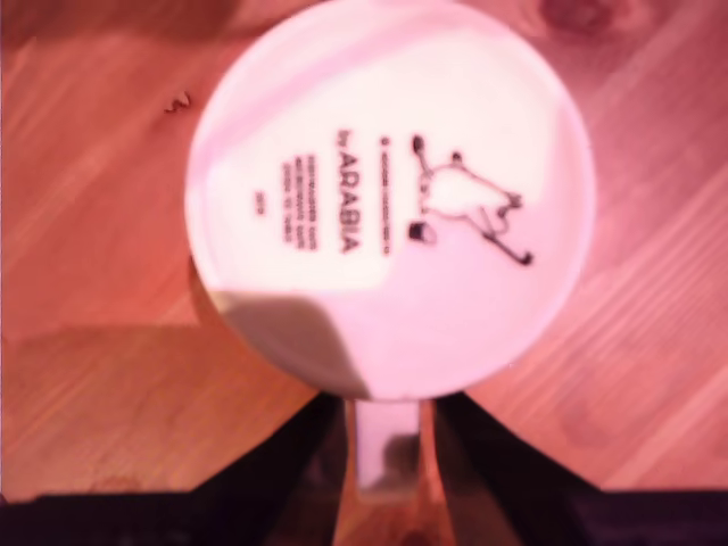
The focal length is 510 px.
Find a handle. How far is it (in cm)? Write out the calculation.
Position in the image: (387, 449)
Opposite edges: (357, 450), (418, 450)
Apparent size = 418 - 357 = 61 px
Actual size ≈ 1.3 cm
Depth = focal length * actual size / apparent size = 510 * 1.3 / 61 = 10.9 cm
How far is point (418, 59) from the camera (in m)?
0.088
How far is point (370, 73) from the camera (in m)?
0.088
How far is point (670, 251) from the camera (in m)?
0.170
